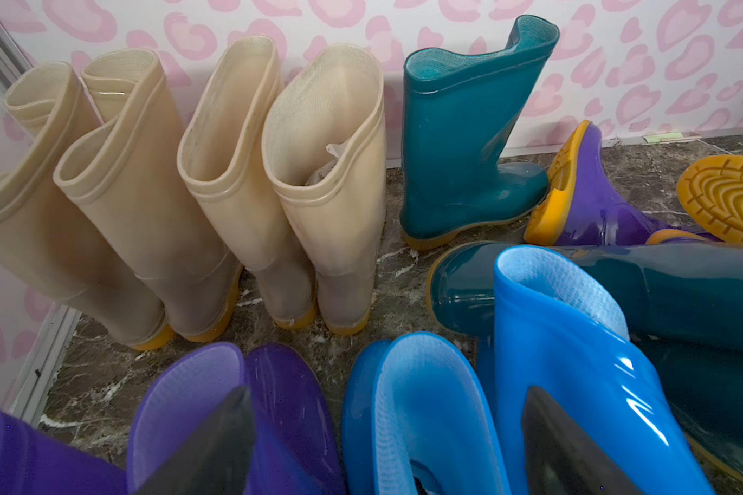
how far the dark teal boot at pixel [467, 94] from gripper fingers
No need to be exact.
Around 27 centimeters

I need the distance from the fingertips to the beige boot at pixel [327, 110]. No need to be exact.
Around 28 centimeters

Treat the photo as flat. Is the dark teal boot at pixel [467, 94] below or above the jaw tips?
Above

